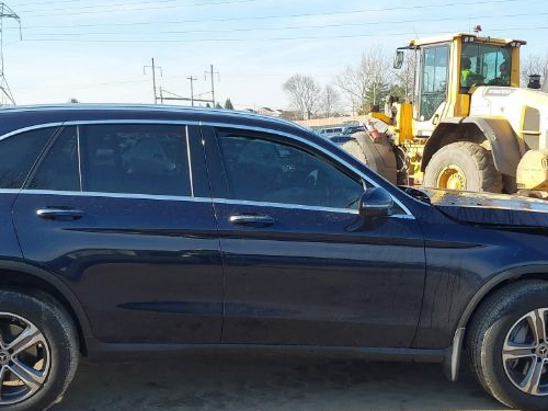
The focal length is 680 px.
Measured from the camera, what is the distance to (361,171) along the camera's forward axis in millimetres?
4063

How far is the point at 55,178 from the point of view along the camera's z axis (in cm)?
390

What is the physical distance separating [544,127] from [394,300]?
7.94m

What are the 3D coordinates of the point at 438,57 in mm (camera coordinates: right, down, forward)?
(2912, -2607, 12094)

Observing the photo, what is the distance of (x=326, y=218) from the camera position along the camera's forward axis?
12.8 ft

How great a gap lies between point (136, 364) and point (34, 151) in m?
1.76

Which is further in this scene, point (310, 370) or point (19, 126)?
point (310, 370)

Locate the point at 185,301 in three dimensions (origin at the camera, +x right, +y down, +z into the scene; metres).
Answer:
(-0.50, 0.55, 3.84)

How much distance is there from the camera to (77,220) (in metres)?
3.79

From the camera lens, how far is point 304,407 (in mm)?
4084

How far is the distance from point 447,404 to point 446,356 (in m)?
0.35

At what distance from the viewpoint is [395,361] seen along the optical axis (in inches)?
158

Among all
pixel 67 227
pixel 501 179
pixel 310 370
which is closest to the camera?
pixel 67 227

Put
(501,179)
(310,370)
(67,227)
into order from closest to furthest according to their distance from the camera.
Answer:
(67,227)
(310,370)
(501,179)

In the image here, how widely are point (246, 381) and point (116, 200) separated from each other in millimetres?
1534

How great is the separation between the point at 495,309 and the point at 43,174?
9.03 ft

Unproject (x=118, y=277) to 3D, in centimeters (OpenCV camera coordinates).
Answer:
(-87, 41, 380)

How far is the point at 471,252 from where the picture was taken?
3.98 m

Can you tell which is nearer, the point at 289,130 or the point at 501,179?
the point at 289,130

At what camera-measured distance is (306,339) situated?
3.93 metres

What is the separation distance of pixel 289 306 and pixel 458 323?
40.0 inches

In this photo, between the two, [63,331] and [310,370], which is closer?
[63,331]

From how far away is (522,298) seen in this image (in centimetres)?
396
